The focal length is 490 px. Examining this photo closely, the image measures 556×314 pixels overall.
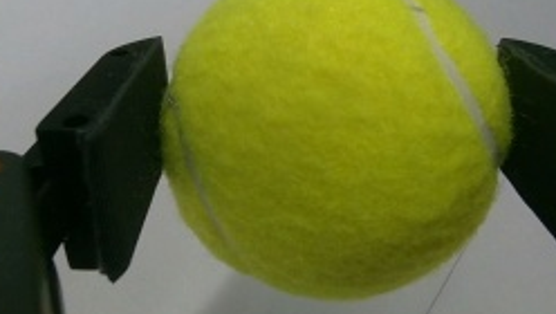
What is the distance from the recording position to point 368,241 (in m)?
0.082

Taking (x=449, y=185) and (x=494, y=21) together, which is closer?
(x=449, y=185)

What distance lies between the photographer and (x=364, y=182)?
7.9cm

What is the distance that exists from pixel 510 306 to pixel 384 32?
152mm

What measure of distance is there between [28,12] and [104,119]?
18.7 centimetres

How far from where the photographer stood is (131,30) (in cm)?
23.1

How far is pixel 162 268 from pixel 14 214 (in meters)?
0.113

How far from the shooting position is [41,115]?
0.657 ft

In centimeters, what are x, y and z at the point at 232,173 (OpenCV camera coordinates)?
(-0.8, 0.3, 8.6)

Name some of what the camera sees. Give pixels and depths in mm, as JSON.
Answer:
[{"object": "tennis ball", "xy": [337, 124], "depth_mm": 78}]

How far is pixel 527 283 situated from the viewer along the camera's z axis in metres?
0.194

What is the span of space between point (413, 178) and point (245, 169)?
2.8 centimetres

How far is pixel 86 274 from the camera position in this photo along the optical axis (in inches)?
6.72

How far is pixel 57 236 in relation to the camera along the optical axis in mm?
80

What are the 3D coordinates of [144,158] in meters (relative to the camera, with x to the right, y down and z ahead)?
(-0.025, 0.000, 0.095)

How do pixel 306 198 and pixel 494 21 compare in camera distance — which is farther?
pixel 494 21

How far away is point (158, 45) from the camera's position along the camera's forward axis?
103 millimetres
